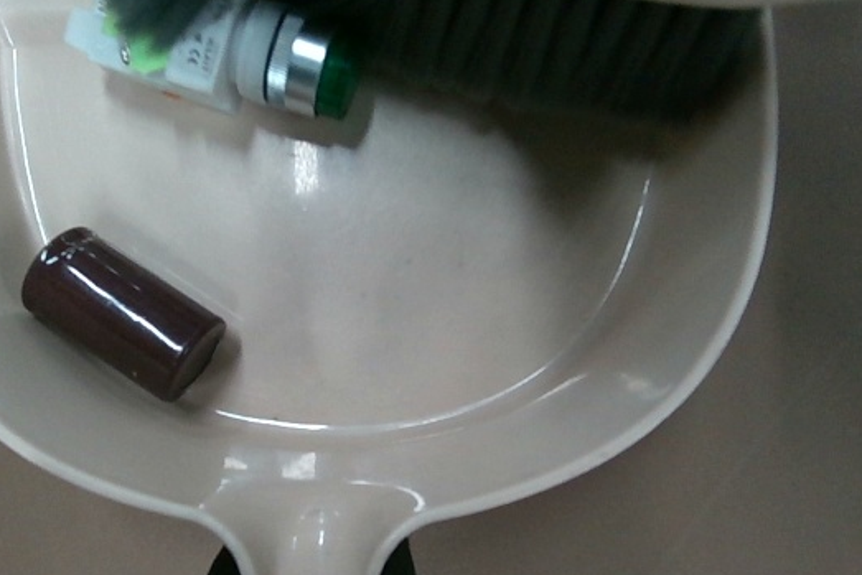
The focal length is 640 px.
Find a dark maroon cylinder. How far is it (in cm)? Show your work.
Pixel: (84, 289)
Opposite edges: (38, 257), (204, 368)
Apparent span = √((204 - 38)² + (368 - 257)²) = 200 px
Physical span ≈ 5.7 cm
Depth = focal length × physical span / apparent span = 640 × 5.7 / 200 = 18.2 cm
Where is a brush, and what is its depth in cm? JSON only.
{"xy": [521, 45], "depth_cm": 17.4}
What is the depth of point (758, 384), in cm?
20.0
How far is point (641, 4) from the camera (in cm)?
15.8
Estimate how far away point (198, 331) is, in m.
0.187
